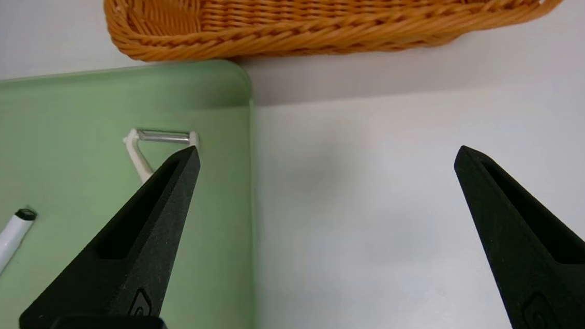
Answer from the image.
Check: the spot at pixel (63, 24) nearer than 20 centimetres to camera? no
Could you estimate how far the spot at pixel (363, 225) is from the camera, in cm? 26.9 centimetres
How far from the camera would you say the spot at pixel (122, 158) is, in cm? 30.6 centimetres
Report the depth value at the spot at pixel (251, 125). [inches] 11.5 inches
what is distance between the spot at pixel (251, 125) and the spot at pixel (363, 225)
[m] 0.126 metres
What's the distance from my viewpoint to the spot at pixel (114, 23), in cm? 23.1 centimetres
